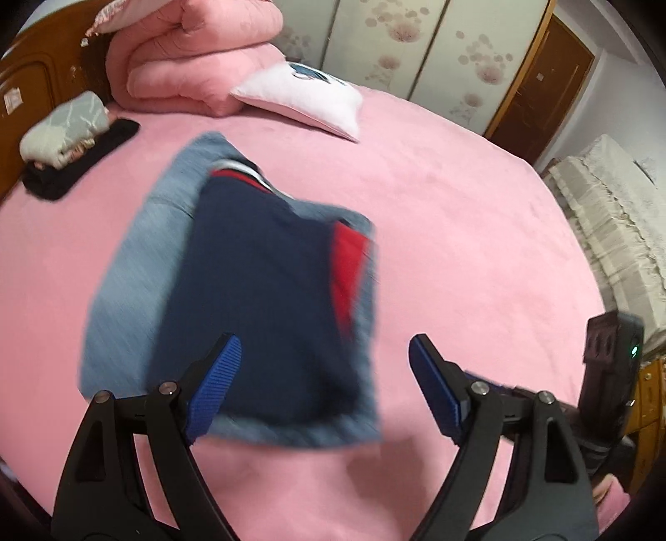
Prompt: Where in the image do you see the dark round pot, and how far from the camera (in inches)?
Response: Not visible

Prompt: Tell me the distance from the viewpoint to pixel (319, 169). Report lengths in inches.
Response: Around 25.6 inches

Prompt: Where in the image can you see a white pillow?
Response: (303, 96)

